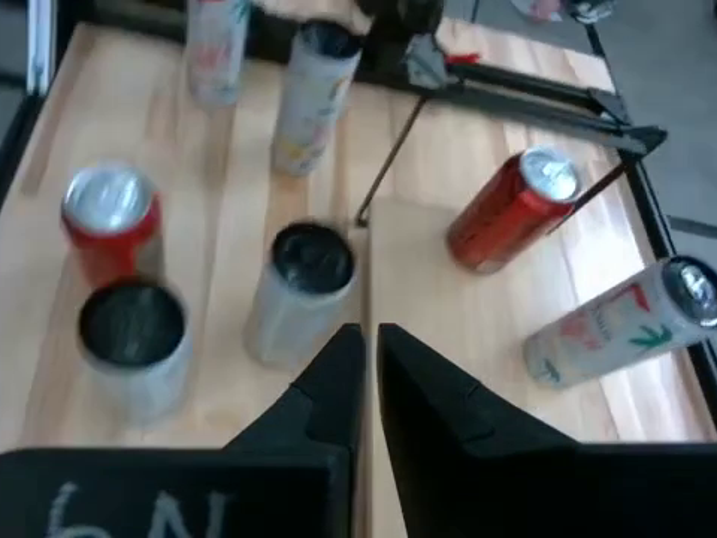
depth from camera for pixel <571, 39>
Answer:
2.427 metres from the camera.
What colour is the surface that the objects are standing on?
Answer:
Light wood brown
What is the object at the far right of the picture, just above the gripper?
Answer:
It is a white drink can with a green and red design.
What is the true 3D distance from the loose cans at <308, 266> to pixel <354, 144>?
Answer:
About 0.307 metres.
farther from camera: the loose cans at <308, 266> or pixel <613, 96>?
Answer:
Pixel <613, 96>, by depth.
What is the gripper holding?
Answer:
Nothing
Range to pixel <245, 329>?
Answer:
That's 0.414 metres.
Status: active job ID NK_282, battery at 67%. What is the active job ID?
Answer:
NK_282
